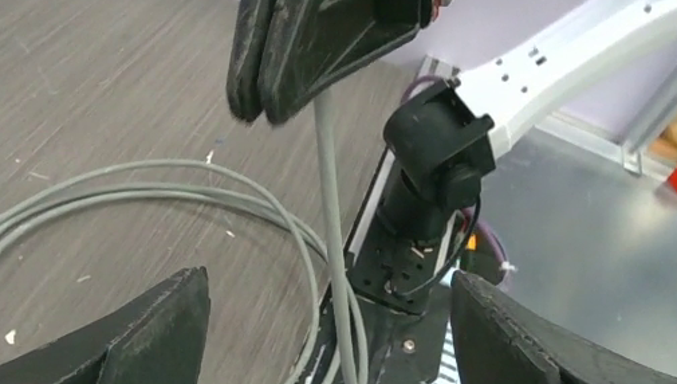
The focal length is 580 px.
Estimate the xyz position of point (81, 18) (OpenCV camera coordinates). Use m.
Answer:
(-0.290, -0.195, 0.655)

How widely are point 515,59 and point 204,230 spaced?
293 mm

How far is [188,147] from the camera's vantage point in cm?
56.4

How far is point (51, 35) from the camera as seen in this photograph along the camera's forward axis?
0.620 metres

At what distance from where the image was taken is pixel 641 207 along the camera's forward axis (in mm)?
693

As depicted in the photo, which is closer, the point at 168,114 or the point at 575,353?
the point at 575,353

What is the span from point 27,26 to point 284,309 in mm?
424

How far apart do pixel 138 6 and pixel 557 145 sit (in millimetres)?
540

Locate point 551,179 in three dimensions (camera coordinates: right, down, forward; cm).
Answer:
(25.1, -1.5, 68.2)

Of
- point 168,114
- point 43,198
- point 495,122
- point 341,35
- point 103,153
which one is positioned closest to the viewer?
point 341,35

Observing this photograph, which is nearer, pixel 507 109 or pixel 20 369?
pixel 20 369

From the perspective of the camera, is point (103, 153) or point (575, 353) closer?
point (575, 353)

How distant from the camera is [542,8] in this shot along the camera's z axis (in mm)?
694

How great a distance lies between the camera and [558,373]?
0.079m

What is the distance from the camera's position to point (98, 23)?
65.6 cm

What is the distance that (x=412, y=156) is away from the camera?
458 mm

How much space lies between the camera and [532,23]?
70.9 centimetres

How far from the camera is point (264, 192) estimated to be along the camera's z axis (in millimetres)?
509

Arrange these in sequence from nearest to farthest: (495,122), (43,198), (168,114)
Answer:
(495,122)
(43,198)
(168,114)

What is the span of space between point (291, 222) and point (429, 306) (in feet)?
0.470

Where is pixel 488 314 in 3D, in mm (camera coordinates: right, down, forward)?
(29, 24, 112)

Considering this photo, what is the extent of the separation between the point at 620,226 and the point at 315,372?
0.416 m

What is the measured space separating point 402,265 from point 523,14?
1.229 feet
